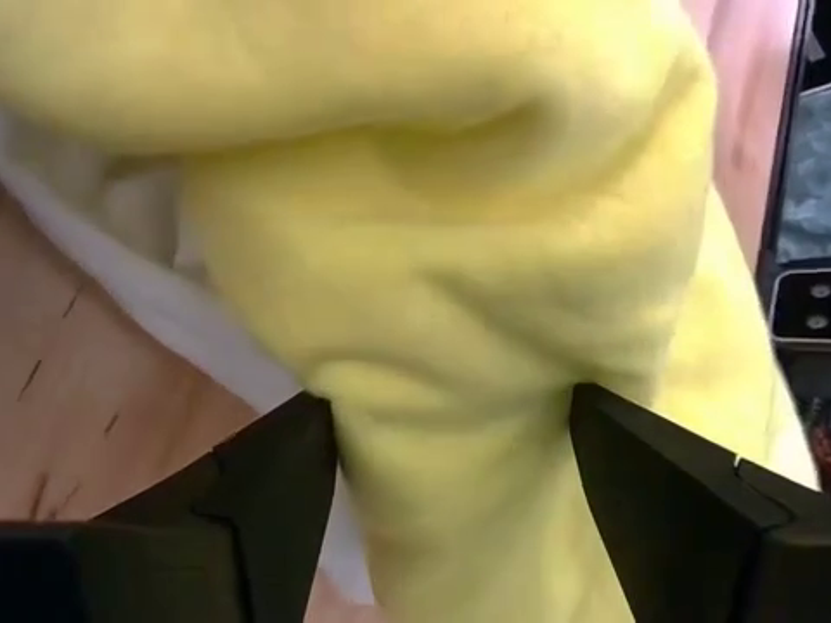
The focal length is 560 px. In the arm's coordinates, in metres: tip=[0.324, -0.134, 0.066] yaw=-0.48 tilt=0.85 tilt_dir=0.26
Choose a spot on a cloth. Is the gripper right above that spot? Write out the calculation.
Cloth: at (452, 431)
Where the gripper would land: (457, 413)
Gap right in the picture ≈ -0.006 m
Gap up in the picture ≈ -0.004 m
Picture right, in the arm's axes = (cos(yaw), sin(yaw)) = (cos(-0.48), sin(-0.48)) = (0.887, -0.462)
Picture up, in the arm's axes = (-sin(yaw), cos(yaw)) = (0.462, 0.887)
Move = gap right × picture right + gap up × picture up = -0.006 × (0.887, -0.462) + (-0.004) × (0.462, 0.887) = (-0.007, -0.001) m
Target = tip + move = (0.324, -0.134) + (-0.007, -0.001) = (0.317, -0.135) m
Distance to move = √((-0.007)² + (-0.001)²) = 0.007 m
Lined up (within 0.02 m)? 0.007 < 0.02, so yes
